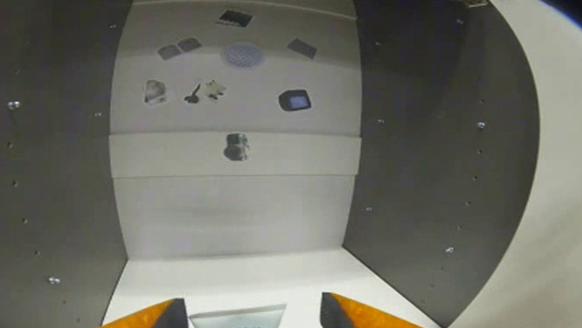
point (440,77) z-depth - 27.6cm
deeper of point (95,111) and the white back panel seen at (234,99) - the white back panel seen at (234,99)
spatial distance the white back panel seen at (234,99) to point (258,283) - 28.6cm
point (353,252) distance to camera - 44.5cm
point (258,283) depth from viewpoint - 33.7cm
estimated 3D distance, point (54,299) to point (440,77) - 43.9cm
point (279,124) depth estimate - 40.5cm
